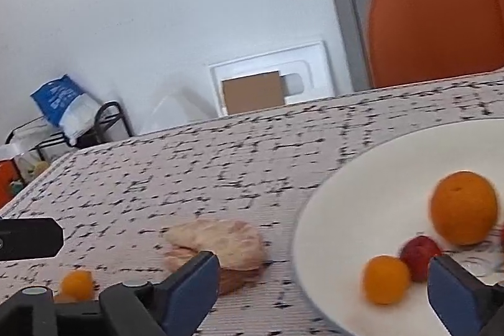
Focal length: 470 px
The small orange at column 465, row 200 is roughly 1.5 inches across.
